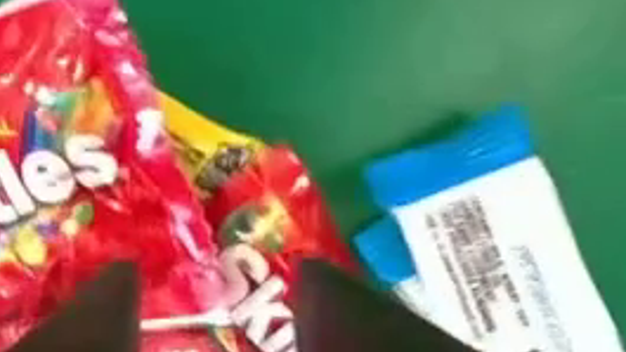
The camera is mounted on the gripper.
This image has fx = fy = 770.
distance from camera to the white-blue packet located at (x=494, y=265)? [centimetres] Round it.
16 cm, roughly.
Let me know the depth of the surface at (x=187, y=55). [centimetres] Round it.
Estimated at 17 cm.
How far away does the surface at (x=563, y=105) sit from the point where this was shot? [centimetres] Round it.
Depth: 18 cm.
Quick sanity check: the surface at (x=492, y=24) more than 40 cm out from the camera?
no
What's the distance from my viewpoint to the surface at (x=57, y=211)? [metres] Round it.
Approximately 0.14 m.
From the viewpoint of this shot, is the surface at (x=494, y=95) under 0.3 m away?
yes
